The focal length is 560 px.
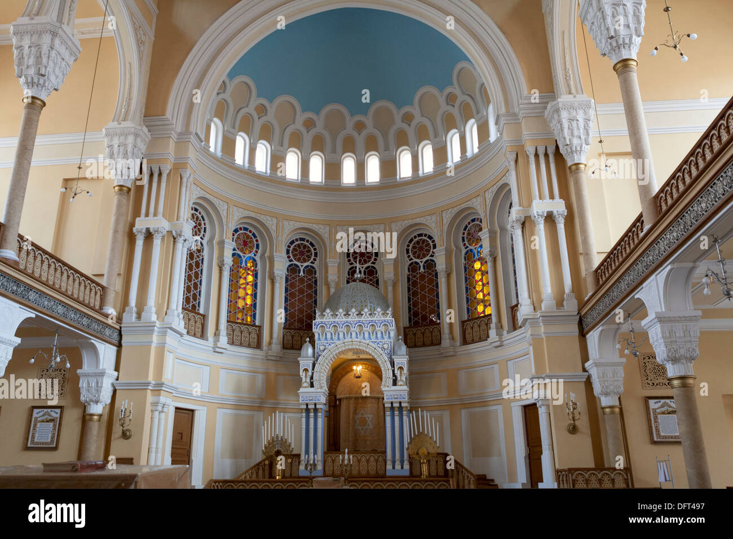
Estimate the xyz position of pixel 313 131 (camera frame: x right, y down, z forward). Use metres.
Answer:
(-1.78, -4.67, 18.95)

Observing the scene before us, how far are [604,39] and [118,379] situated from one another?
11.4 metres

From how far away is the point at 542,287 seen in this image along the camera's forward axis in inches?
475

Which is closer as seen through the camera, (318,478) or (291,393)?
(318,478)

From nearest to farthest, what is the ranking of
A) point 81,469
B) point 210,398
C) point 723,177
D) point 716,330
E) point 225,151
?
point 81,469
point 723,177
point 716,330
point 210,398
point 225,151

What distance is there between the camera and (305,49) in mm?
17922

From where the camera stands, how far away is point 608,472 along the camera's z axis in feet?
32.0

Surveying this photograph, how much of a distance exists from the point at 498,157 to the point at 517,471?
319 inches

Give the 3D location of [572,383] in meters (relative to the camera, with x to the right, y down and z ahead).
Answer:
(4.05, 2.24, 11.08)

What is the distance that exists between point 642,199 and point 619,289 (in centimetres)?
164

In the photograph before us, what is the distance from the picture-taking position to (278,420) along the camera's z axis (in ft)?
51.4

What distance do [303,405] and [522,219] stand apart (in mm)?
7049

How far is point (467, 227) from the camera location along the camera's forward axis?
56.1 feet

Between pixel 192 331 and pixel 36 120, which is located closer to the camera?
pixel 36 120

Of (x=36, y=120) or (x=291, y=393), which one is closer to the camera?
(x=36, y=120)

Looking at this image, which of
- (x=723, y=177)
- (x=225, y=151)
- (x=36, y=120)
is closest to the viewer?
(x=723, y=177)

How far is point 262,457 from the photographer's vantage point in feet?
49.5

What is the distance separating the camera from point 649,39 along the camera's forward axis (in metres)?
13.4

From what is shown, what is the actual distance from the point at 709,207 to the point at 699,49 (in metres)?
9.59

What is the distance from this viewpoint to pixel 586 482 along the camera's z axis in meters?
9.66

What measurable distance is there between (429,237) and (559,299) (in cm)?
657

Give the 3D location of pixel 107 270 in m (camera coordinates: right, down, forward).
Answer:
(-5.77, 0.03, 12.52)

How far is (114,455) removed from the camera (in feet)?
37.3
